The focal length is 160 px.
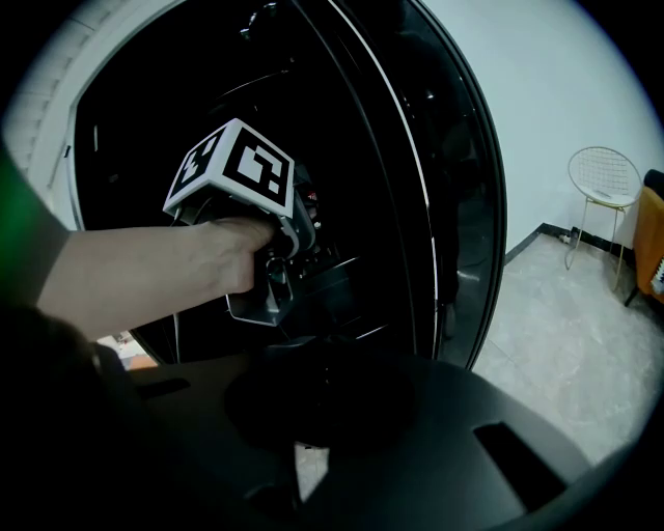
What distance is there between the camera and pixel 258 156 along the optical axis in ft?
0.330

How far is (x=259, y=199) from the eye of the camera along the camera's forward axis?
0.097m

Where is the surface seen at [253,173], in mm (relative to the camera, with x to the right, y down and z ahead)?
(-55, -63, 95)

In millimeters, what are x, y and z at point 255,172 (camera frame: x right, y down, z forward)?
(-55, -65, 97)

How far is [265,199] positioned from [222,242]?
0.043m

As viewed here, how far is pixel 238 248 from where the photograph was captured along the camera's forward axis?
0.106 metres

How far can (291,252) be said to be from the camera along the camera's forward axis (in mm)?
133

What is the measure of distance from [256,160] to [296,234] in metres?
0.066

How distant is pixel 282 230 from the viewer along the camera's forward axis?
0.400 ft

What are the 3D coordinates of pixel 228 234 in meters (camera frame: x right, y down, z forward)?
(-0.075, -0.020, 0.100)

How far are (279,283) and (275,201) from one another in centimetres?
7.7

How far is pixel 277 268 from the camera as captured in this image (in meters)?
0.145

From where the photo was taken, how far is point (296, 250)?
13.2cm

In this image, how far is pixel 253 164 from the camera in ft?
0.314

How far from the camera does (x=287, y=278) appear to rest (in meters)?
0.151
